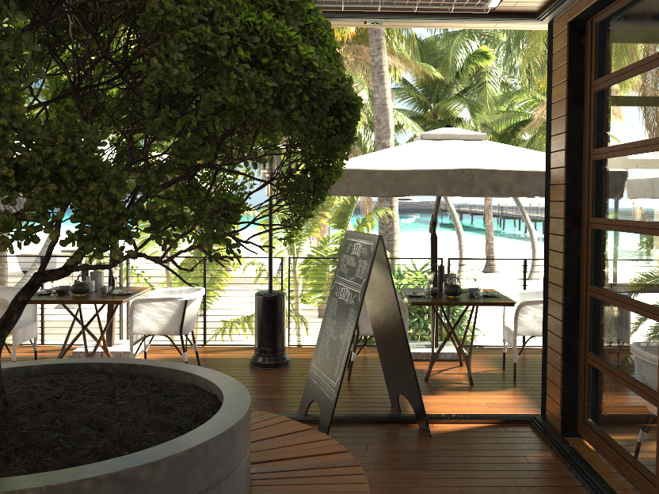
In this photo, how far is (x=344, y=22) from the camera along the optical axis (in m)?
5.29

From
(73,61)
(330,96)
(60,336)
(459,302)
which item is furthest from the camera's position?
(60,336)

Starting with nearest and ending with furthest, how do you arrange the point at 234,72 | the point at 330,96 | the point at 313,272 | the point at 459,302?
the point at 234,72
the point at 330,96
the point at 459,302
the point at 313,272

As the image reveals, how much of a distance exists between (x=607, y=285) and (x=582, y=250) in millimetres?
425

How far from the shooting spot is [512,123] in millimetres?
36842

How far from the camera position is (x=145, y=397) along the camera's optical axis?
112 inches

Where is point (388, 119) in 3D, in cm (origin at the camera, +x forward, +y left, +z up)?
(1354, -115, 247)

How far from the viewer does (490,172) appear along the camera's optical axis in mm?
5333

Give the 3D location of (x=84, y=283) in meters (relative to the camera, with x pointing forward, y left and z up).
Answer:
(6.40, 2.20, -0.33)

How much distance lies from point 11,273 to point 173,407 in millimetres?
35056

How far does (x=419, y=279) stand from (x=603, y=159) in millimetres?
7890

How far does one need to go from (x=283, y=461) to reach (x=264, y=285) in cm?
2701

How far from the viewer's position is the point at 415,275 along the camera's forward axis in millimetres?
12529

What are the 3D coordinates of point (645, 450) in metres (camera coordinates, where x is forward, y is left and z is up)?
(3.83, -1.73, -1.11)

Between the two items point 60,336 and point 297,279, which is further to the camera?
point 60,336

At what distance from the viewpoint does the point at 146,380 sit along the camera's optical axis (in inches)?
128

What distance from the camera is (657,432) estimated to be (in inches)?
144

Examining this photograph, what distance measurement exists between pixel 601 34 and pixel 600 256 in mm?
1427

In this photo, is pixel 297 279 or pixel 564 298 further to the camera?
pixel 297 279

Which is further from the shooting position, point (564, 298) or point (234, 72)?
point (564, 298)

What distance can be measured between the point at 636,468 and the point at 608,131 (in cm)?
200

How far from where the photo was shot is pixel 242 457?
2.58 m

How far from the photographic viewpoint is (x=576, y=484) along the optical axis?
4.05 metres
